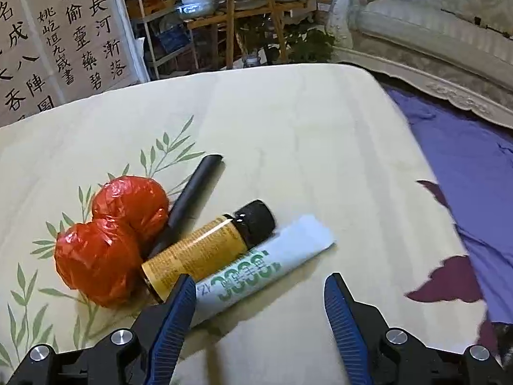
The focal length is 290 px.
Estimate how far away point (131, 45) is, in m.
0.93
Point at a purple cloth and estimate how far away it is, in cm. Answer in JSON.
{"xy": [488, 161], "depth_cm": 102.0}
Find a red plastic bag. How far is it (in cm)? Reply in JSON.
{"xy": [98, 258], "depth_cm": 11.7}
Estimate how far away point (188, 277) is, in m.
0.11
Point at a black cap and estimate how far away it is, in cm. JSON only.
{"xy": [256, 217], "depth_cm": 14.6}
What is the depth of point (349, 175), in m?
0.18
